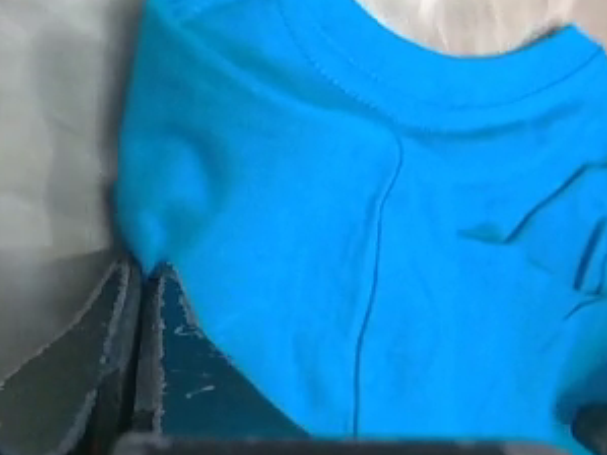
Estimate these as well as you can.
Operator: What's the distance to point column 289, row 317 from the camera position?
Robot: Roughly 18.5 cm.
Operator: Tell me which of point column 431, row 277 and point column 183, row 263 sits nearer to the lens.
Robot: Point column 183, row 263 is closer.
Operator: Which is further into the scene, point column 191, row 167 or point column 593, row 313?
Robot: That's point column 593, row 313.
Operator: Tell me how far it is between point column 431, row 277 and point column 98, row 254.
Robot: That's roughly 11.5 cm.
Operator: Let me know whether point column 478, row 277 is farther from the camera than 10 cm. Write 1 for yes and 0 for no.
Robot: 1
